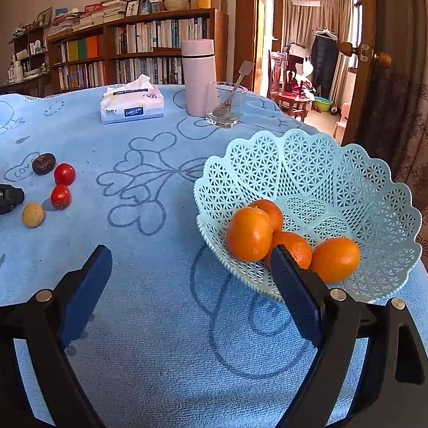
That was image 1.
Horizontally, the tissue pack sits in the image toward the left.
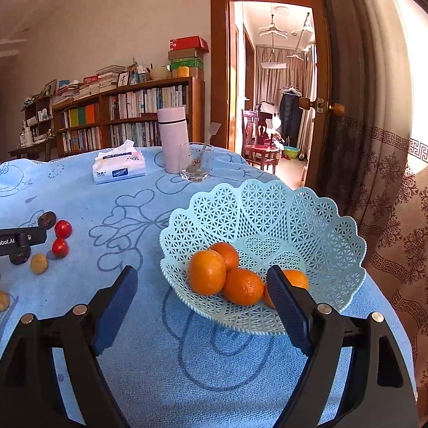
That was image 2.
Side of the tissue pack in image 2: left.
